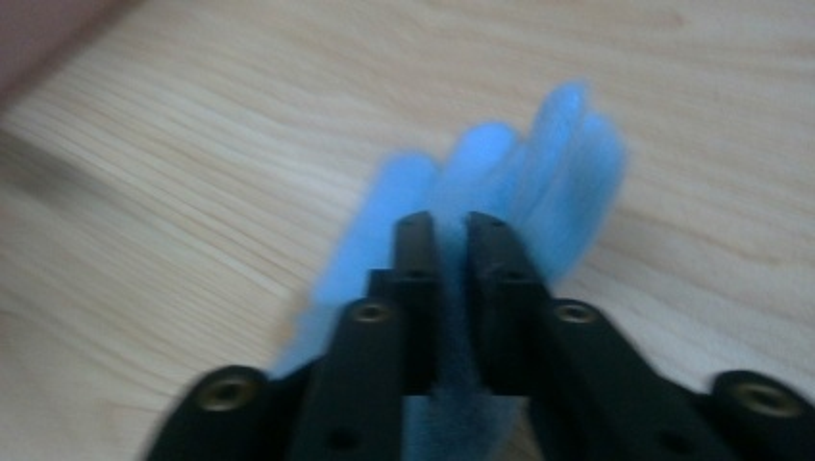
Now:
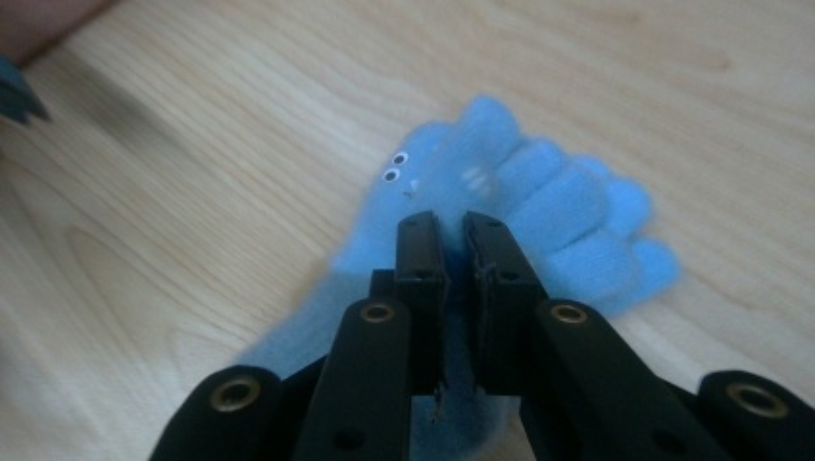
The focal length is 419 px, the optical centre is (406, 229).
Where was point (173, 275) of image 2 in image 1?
[111, 343]
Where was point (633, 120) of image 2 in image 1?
[595, 89]
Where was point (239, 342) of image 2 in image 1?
hidden
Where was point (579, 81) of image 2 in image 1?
[530, 62]
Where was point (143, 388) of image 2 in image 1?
out of view
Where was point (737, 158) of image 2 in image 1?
[715, 107]
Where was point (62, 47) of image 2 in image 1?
out of view
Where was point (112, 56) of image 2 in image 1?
[39, 124]
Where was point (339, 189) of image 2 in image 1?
[289, 215]
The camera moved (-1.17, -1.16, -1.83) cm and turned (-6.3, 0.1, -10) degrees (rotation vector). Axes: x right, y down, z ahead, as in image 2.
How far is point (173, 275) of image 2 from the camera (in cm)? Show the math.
Same point in image 1: (111, 343)
Lens distortion: small
Corrected for the turn = (111, 343) rotated by (6.3, -0.1, 10) degrees = (104, 243)
Shift in x = 104 − 173 = -69 px
Pixels from centre = 104 − 406 = -302 px
Depth = (focal length × move right − pixels from centre × move ahead) / shift = (419 × (-1.17) − (-302) × (-1.83)) / (-69) = (-490.23 − 552.66) / (-69) = -1042.89 / (-69) = 15.1 cm
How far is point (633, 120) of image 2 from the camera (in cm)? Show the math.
Same point in image 1: (595, 89)
Lens distortion: small
Corrected for the turn = (595, 89) rotated by (6.3, -0.1, 10) degrees = (628, 73)
Shift in y = 73 − 120 = -47 px
Pixels from centre = 73 − 229 = -156 px
Depth = (focal length × move down − pixels from centre × move ahead) / shift = (419 × (-1.16) − (-156) × (-1.83)) / (-47) = (-486.04 − 285.48) / (-47) = -771.52 / (-47) = 16.4 cm
